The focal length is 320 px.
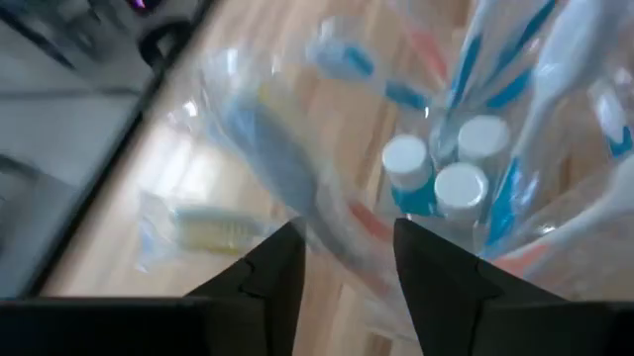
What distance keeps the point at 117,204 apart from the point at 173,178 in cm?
8.9

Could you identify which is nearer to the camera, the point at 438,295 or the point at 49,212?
the point at 438,295

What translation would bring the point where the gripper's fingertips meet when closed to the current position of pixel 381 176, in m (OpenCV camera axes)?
(0.043, -0.023, 0.163)

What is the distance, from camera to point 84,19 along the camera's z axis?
3089 millimetres

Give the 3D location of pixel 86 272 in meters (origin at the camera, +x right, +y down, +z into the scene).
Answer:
(-0.265, 0.105, 0.361)

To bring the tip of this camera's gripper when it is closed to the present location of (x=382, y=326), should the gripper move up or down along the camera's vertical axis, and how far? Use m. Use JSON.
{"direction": "down", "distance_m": 0.081}

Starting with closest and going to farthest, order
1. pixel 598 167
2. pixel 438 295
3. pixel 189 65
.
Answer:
pixel 438 295 < pixel 598 167 < pixel 189 65

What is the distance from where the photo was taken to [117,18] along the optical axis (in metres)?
3.234

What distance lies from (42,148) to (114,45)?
113.5 centimetres

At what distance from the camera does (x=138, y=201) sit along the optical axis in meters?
0.385

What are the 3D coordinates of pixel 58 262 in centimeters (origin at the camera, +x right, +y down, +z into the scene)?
(-31.8, 10.0, 38.8)

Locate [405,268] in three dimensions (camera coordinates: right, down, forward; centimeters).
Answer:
(2.5, 2.5, 9.2)

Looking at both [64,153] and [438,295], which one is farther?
[64,153]

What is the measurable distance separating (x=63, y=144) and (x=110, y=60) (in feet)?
2.963

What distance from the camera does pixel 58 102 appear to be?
2846 mm

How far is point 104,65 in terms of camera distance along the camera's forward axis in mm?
2860

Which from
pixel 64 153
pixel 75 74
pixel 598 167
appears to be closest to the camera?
pixel 598 167

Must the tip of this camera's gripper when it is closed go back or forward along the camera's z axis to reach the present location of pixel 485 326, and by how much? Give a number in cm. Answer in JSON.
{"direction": "back", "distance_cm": 5.3}

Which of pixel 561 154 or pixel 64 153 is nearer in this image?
pixel 561 154

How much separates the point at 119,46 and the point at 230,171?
10.962 ft

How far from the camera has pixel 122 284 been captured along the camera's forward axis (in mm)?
331

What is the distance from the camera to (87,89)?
276.0 centimetres

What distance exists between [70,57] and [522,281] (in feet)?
13.983

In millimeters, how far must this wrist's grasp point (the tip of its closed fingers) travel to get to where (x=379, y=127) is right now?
209

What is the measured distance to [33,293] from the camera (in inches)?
14.56

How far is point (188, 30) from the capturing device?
1.737ft
